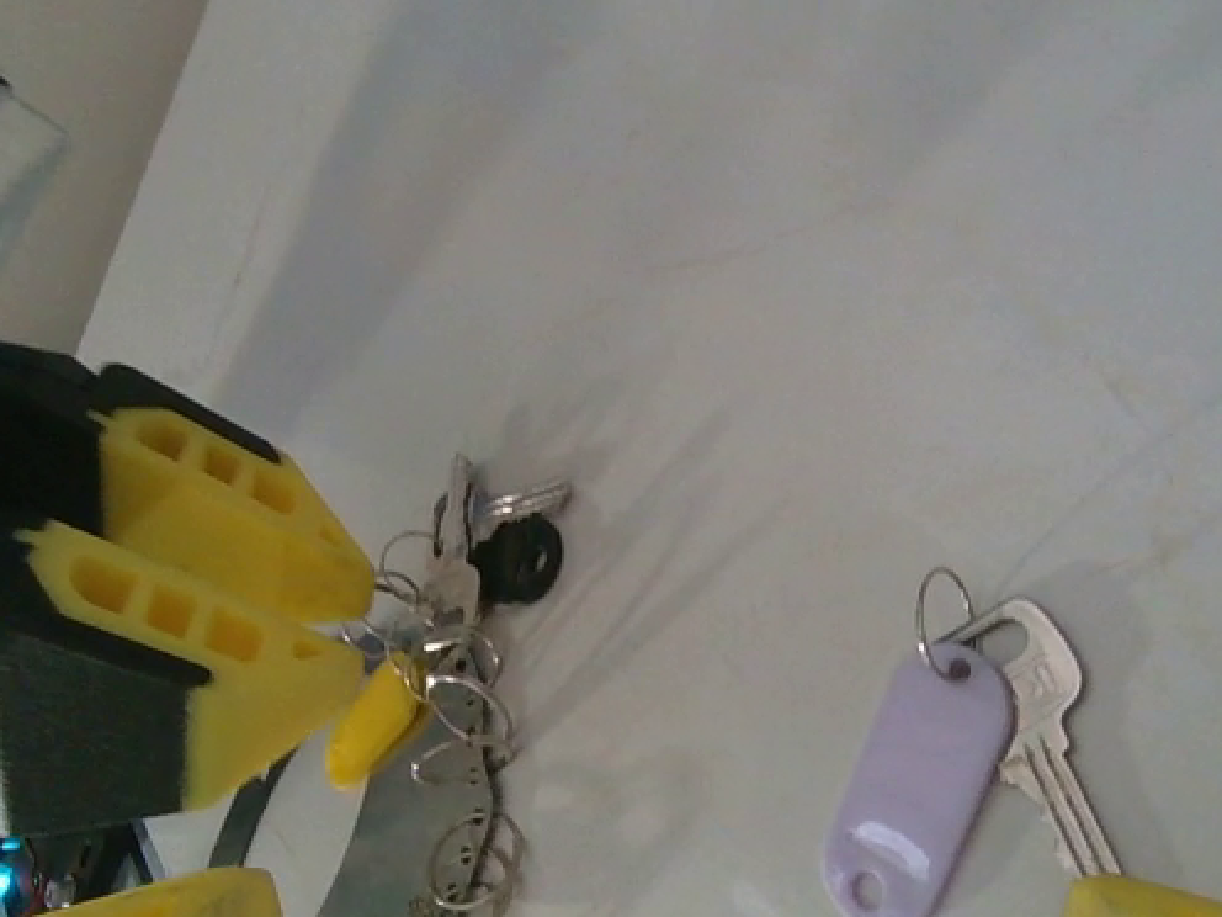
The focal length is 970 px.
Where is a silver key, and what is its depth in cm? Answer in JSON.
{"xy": [1050, 733], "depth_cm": 14.5}
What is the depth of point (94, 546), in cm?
17.0
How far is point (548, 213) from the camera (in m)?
0.27
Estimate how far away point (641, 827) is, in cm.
19.6
